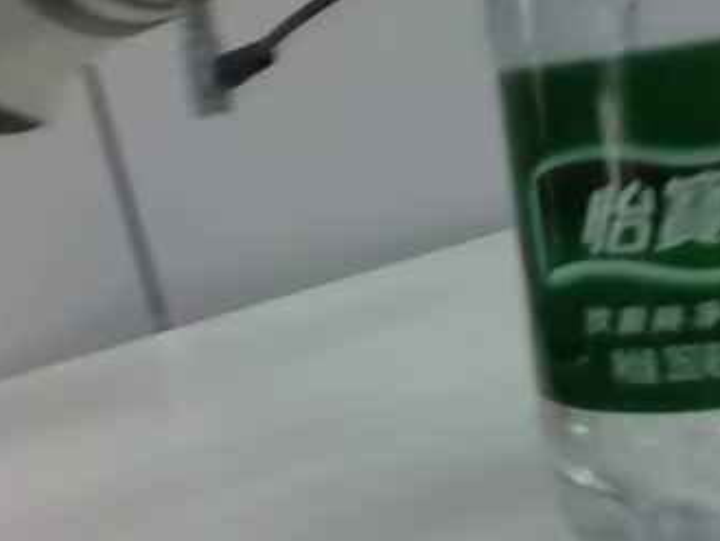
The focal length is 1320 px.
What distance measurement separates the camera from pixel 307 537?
493mm

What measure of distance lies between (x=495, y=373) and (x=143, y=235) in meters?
0.274

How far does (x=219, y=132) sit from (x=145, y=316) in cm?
11.8

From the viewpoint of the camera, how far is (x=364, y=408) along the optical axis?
23.59 inches

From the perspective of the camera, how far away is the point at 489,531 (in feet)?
1.528

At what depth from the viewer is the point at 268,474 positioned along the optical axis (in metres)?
0.555

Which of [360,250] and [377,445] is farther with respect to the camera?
[360,250]

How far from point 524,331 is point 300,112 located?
0.724 feet

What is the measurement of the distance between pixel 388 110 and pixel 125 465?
0.295 meters

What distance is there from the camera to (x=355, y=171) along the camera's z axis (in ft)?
2.647

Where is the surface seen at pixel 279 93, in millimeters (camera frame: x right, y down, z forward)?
(-47, -104, 784)

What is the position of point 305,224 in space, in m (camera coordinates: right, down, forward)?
(-0.033, -0.028, 0.810)

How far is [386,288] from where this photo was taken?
2.509ft

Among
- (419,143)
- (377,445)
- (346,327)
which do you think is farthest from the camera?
(419,143)

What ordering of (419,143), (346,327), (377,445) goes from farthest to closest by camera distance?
(419,143), (346,327), (377,445)

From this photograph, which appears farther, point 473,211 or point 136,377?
point 473,211

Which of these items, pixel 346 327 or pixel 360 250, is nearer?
pixel 346 327

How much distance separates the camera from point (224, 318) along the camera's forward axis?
2.541 feet

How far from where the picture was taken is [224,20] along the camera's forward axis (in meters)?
0.766

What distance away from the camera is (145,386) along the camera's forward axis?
69.4cm

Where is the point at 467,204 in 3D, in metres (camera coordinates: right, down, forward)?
(0.067, -0.041, 0.827)

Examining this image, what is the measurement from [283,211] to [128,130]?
0.331 feet

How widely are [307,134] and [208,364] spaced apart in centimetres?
16.4
